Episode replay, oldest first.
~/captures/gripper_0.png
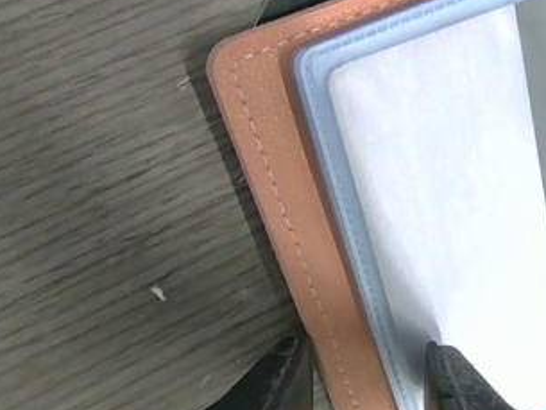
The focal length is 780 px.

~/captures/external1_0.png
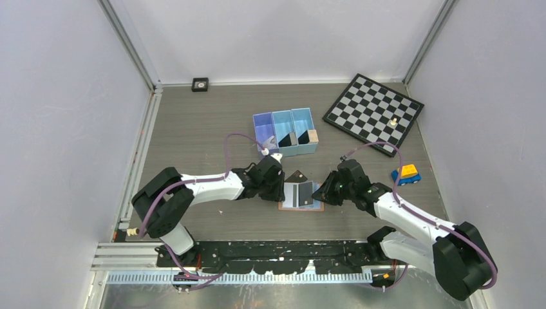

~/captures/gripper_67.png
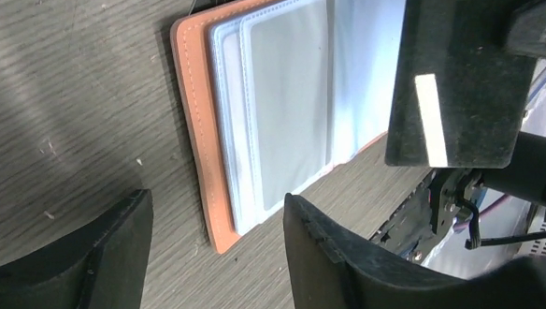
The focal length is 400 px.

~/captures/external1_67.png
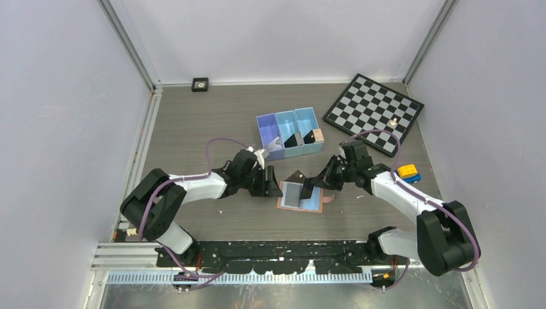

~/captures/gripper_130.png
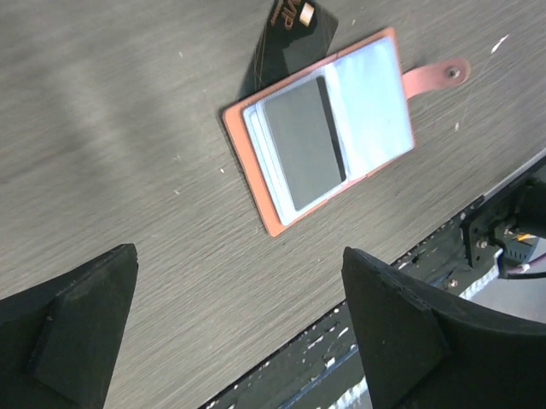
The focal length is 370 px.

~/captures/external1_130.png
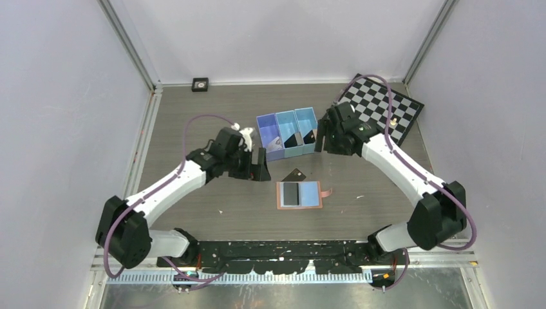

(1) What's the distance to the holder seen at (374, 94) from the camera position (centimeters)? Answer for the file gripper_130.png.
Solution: 29.3 cm.
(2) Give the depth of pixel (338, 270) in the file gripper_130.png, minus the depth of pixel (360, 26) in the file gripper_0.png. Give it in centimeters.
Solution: 21.5 cm.
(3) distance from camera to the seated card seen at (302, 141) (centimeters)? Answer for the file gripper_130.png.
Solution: 26.9 cm.
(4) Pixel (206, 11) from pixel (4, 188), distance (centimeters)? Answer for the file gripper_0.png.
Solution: 4.2 cm.
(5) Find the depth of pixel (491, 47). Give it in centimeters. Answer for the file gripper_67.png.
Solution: 17.1 cm.
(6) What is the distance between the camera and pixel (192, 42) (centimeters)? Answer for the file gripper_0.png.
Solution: 12.8 cm.
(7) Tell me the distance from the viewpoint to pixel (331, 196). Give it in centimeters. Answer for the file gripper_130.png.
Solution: 30.5 cm.
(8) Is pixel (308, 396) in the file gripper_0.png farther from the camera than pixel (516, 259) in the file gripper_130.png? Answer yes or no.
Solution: No.
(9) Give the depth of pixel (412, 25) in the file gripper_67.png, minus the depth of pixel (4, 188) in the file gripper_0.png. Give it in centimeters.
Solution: 4.1 cm.
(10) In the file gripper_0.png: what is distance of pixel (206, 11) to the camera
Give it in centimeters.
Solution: 12.7 cm.
